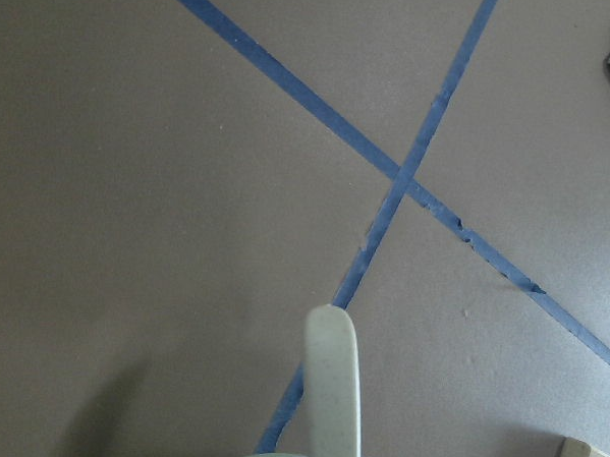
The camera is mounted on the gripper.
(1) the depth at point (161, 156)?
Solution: 8.0 inches.
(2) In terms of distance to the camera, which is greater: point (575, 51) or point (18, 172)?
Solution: Point (575, 51).
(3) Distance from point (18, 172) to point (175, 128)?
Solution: 2.5 inches.
